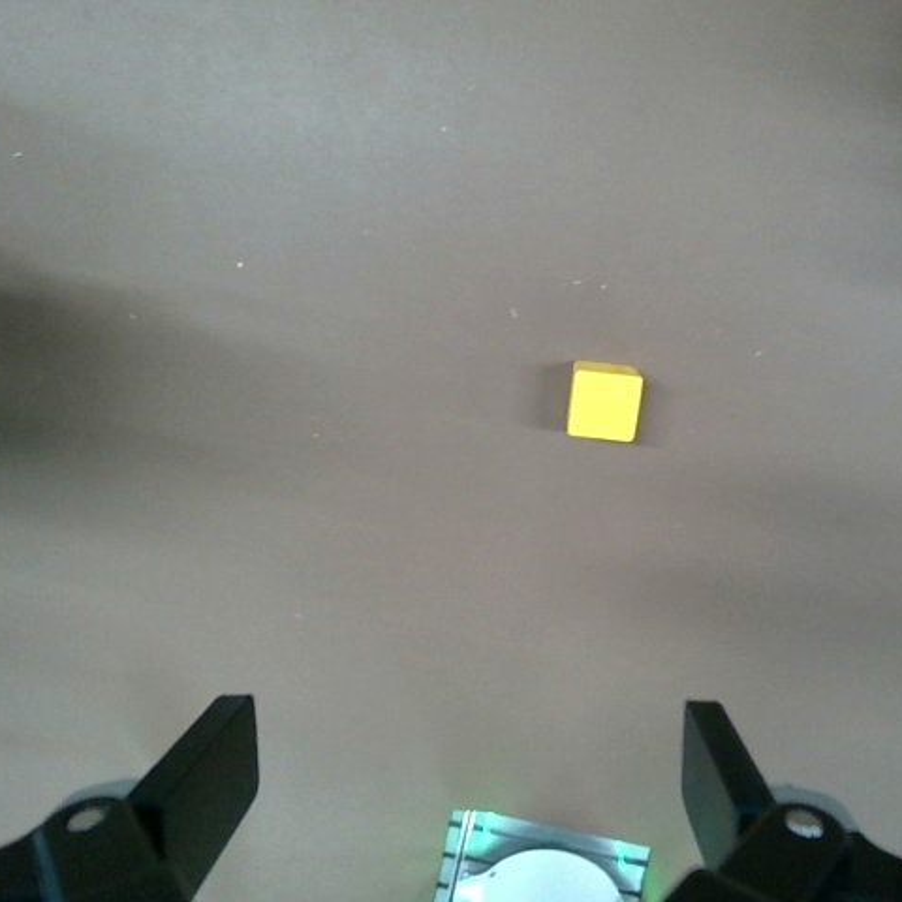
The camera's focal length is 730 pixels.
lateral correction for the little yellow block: Right.
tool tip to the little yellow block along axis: 380 mm.
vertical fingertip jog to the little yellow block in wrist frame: 63 mm up.
